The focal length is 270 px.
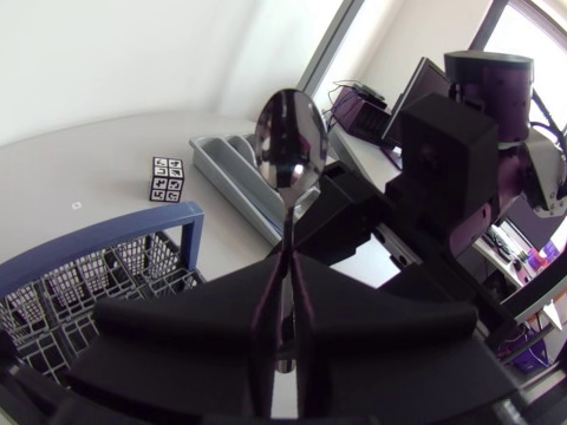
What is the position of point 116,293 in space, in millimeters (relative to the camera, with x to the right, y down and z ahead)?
(-154, 78, 206)

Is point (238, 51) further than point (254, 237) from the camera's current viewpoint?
Yes

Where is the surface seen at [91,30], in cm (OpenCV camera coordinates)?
(-43.1, -39.1, 37.1)

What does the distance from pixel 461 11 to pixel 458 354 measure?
2.346 metres

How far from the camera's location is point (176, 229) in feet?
1.455

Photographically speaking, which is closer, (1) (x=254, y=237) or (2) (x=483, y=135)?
(2) (x=483, y=135)

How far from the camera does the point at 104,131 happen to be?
53.6 centimetres

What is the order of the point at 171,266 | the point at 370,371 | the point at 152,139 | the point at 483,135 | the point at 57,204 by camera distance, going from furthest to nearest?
the point at 152,139
the point at 57,204
the point at 171,266
the point at 483,135
the point at 370,371

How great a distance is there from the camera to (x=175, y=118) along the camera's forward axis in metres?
0.719

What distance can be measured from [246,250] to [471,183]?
42.0 centimetres

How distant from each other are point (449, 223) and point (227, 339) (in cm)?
11.6

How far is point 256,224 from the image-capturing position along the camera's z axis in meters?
0.511

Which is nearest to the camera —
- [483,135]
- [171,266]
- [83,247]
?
[483,135]

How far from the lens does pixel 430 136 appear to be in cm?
10.3

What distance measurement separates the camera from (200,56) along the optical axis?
692 mm

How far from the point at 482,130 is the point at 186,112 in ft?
2.783

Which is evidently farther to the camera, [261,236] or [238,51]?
[238,51]

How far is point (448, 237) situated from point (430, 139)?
0.049m

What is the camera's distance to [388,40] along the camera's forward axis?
5.543 feet

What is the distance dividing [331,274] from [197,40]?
81.2 cm

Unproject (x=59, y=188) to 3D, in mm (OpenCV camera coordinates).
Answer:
(-415, -35, 367)

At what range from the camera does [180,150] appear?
2.025ft

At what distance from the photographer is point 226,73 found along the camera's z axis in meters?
0.842
